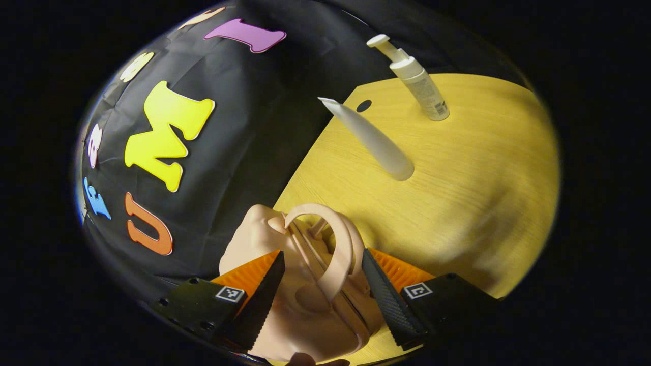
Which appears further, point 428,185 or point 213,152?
point 213,152

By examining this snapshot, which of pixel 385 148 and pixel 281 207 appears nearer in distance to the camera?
pixel 385 148

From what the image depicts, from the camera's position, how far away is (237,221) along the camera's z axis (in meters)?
0.474

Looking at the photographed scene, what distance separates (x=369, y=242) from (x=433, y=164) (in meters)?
0.159

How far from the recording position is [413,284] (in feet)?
0.230

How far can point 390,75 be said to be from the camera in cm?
46.9

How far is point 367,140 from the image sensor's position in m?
0.160

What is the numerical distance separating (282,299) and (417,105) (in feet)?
1.310

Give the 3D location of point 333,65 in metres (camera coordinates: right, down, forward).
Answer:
(0.029, -0.447, 0.392)

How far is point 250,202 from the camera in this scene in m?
0.470

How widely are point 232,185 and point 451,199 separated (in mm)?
510

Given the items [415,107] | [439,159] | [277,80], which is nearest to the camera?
[439,159]

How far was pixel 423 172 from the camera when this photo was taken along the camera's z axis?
20.1 cm

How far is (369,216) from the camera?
0.242 m

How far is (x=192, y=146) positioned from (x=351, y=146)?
444 millimetres

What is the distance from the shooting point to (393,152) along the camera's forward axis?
178 mm

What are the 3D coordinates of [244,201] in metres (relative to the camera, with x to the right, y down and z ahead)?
(-0.250, 0.057, 0.461)

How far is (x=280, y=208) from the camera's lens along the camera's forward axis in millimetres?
480

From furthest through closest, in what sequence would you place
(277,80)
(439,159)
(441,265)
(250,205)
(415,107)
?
(250,205), (277,80), (415,107), (439,159), (441,265)

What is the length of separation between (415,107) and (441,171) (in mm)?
178

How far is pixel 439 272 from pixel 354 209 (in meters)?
0.181

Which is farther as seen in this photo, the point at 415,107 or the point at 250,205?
the point at 250,205

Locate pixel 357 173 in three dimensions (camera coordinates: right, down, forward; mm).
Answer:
(64, -26, 309)
